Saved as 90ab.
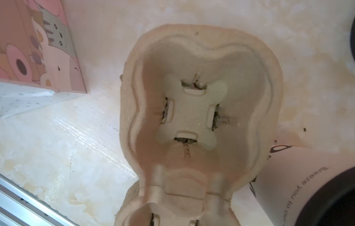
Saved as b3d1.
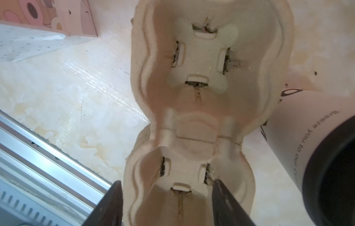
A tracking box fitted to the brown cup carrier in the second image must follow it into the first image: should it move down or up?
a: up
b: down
b
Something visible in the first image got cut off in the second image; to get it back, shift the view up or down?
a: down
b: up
b
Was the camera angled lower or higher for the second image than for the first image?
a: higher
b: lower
b
